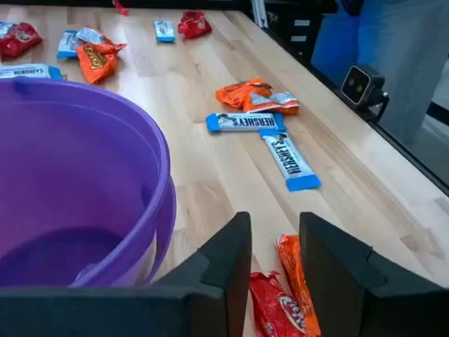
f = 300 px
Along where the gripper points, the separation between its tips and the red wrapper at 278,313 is 55 millimetres.
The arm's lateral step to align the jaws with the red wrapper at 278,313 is 9 millimetres right.
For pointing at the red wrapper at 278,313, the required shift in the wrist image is down.
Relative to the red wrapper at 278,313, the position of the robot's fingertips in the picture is higher.
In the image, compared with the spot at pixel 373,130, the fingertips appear lower.
